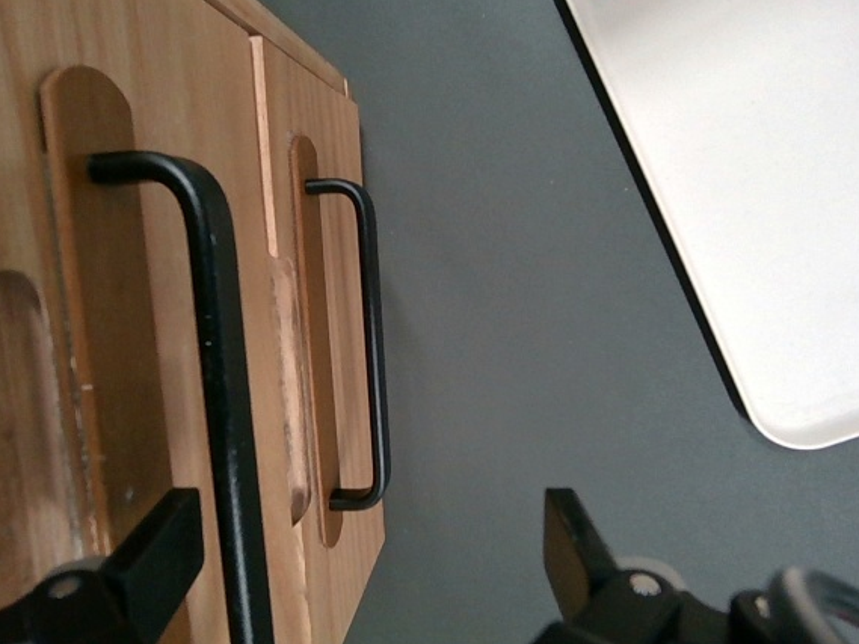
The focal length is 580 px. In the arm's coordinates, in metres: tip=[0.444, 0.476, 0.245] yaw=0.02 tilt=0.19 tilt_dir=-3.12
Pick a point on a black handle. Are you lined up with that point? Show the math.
Black handle: at (346, 501)
Where the gripper would land: (460, 326)
Error right in the image ≈ -0.046 m
Error up in the image ≈ -0.069 m
Image right, in the arm's axes = (cos(yaw), sin(yaw)) = (cos(0.02), sin(0.02)) = (1.000, 0.020)
Image up, in the arm's axes = (-sin(yaw), cos(yaw)) = (-0.020, 1.000)
Move = error right × image right + error up × image up = -0.046 × (1.000, 0.020) + (-0.069) × (-0.020, 1.000) = (-0.045, -0.070) m
Target = tip + move = (0.444, 0.476) + (-0.045, -0.070) = (0.399, 0.406) m
Distance to move = √((-0.045)² + (-0.070)²) = 0.083 m
Lined up (within 0.02 m)? 0.083 ≥ 0.02, so no
